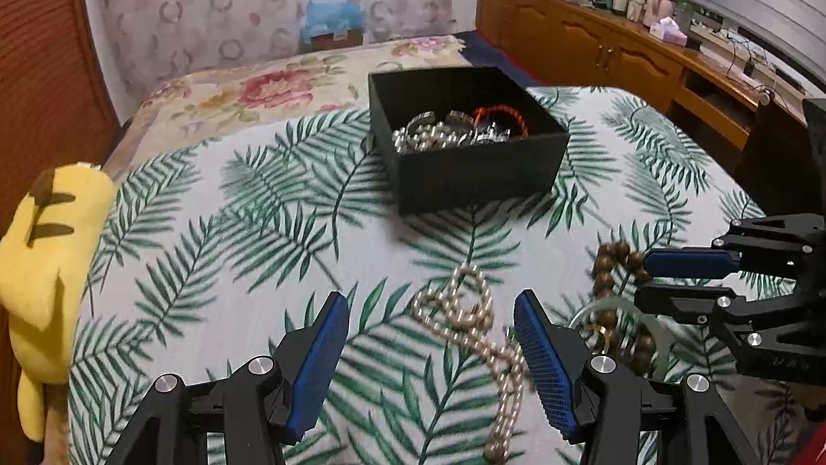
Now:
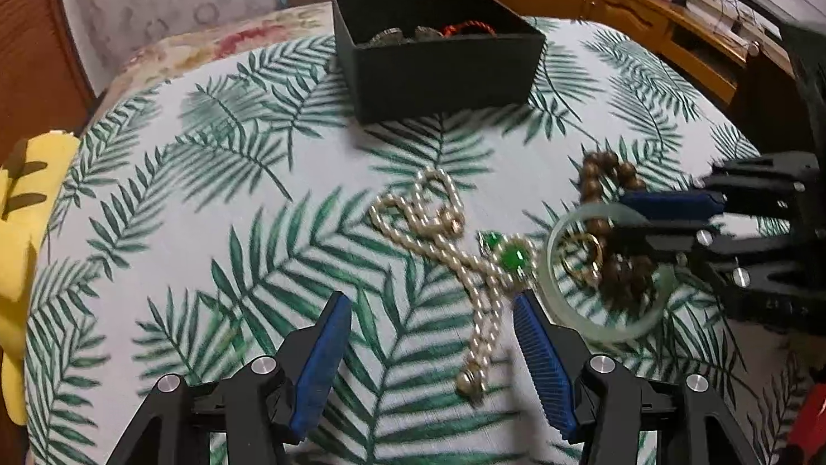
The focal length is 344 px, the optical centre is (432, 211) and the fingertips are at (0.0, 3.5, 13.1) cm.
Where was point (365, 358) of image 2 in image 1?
[409, 430]
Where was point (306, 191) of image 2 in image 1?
[354, 282]
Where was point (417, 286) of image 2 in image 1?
[453, 372]
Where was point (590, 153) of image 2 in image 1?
[604, 245]
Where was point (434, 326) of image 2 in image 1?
[467, 405]
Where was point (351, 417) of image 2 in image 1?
out of view
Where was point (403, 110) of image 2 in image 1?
[438, 203]
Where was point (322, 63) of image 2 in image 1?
[359, 142]
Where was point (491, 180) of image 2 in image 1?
[517, 274]
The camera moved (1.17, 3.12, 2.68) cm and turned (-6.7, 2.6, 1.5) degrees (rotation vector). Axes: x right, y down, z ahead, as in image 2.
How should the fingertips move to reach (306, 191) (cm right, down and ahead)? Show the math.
Same point in image 1: (354, 282)
Lens distortion: small
With the camera's turn undone = (354, 282) rotated by (6.7, -2.6, -1.5) degrees = (340, 244)
Parallax in y = 244 − 191 = 53 px
Pixels from centre = 244 − 211 = 33 px
Depth = (focal length × move down − pixels from centre × move ahead) / parallax = (344 × 3.12 − 33 × 2.68) / 53 = (1073.28 − 88.44) / 53 = 984.84 / 53 = 18.6 cm
Right of the camera ≈ -7.1 cm
Down from the camera ≈ -1.1 cm
Offset = (right, down, depth) − fingertips = (-7.1, -1.1, 18.6) − (0.0, 3.5, 13.1) = (-7.1, -4.6, 5.5) cm
Would closing now pinch that exact spot? no
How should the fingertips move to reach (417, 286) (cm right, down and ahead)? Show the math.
Same point in image 1: (453, 372)
Lens distortion: too large to triangulate
Depth ≈ 14.8 cm
Right of the camera = (x − centre x) × depth / focal length = (417 − 432) × 14.8 / 344 = -0.6 cm
Down from the camera = (y − centre y) × depth / focal length = (286 − 211) × 14.8 / 344 = 3.2 cm
Offset = (right, down, depth) − fingertips = (-0.6, 3.2, 14.8) − (0.0, 3.5, 13.1) = (-0.6, -0.3, 1.7) cm
Would closing now pinch that exact spot? no
